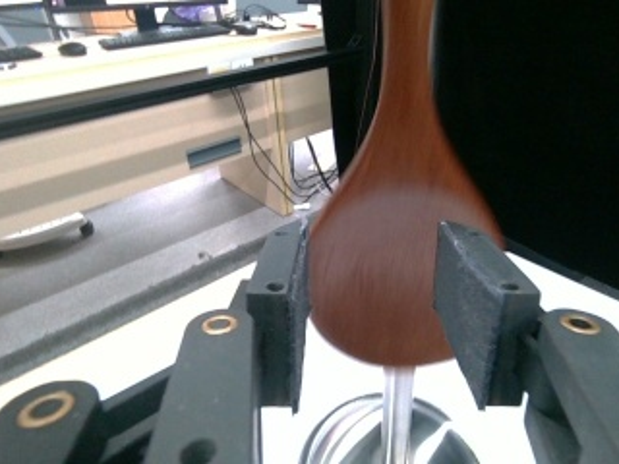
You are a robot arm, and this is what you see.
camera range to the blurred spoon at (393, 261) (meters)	0.17
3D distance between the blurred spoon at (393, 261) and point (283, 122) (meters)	1.51
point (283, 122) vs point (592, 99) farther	point (283, 122)
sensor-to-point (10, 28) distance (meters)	1.46
